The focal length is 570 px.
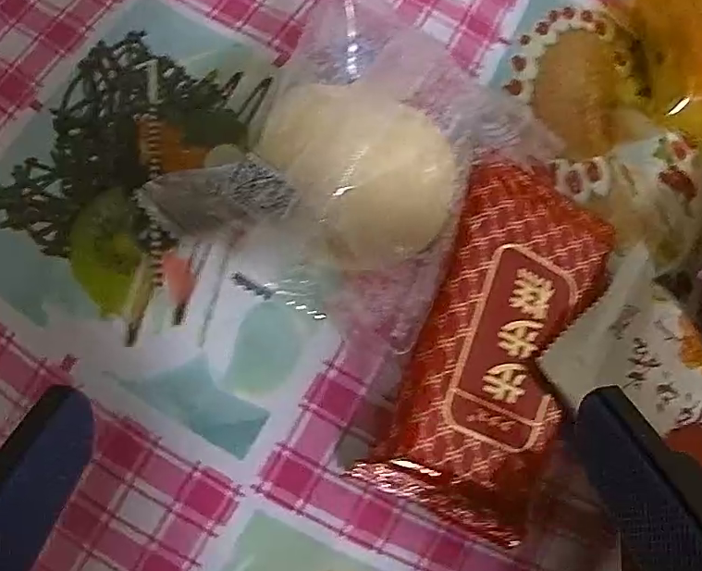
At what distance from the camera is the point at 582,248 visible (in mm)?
177

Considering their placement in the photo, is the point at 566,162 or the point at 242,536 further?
the point at 566,162

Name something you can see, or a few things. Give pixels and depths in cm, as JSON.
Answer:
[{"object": "red patterned packet", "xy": [483, 325], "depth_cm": 16.0}]

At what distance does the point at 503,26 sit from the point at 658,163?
0.085m

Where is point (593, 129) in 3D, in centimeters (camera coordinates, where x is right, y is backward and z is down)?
(9.5, -20.1, -5.9)

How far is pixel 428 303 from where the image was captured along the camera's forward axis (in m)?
0.168

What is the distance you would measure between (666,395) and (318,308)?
115mm

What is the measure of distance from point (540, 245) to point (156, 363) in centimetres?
12.0

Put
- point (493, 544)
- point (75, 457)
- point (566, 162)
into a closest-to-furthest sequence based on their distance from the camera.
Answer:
point (75, 457), point (493, 544), point (566, 162)

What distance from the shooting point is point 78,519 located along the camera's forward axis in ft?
0.441

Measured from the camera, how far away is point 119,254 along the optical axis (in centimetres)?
15.3

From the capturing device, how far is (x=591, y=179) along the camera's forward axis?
195 mm

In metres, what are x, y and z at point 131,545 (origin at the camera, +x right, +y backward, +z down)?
(-0.059, -0.136, 0.073)

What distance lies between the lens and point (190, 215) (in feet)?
0.491

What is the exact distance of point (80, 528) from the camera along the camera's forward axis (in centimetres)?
13.4

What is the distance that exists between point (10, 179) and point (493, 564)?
18.8 centimetres

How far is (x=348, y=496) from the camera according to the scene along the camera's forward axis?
153 millimetres
